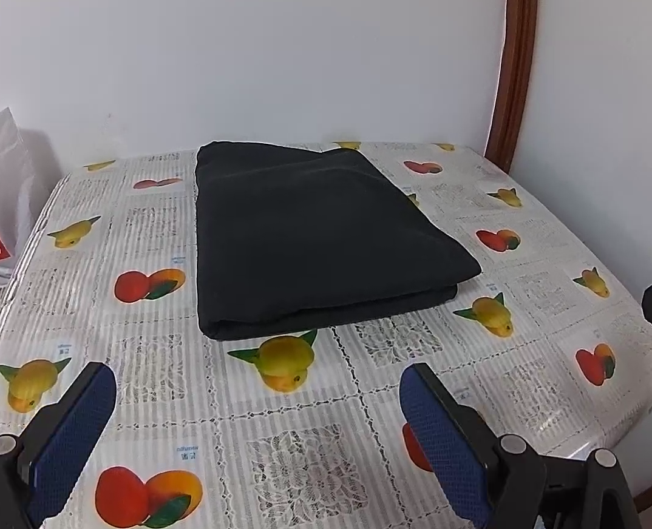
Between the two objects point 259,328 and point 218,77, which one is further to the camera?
point 218,77

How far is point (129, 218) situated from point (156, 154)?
230 millimetres

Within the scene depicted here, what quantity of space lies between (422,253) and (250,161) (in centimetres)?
28.3

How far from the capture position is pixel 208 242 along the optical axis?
36.8 centimetres

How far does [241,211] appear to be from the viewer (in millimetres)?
398

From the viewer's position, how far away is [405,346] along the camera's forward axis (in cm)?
35.2

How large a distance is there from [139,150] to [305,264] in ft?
1.578

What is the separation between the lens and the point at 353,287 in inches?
13.54

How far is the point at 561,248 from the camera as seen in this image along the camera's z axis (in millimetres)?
539

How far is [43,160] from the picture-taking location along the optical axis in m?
0.554

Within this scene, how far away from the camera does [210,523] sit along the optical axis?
20.5cm

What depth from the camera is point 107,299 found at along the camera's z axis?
0.352 m

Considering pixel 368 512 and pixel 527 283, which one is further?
pixel 527 283

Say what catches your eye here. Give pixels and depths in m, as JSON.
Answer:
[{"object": "folded black garment", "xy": [319, 230], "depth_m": 0.379}]

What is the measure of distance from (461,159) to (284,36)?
448 millimetres

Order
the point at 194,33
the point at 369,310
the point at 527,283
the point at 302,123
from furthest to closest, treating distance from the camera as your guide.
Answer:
the point at 302,123 → the point at 194,33 → the point at 527,283 → the point at 369,310

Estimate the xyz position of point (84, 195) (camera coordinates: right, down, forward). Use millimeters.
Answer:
(-386, -115, 508)

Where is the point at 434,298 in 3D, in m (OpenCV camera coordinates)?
(0.118, 0.036, 0.394)
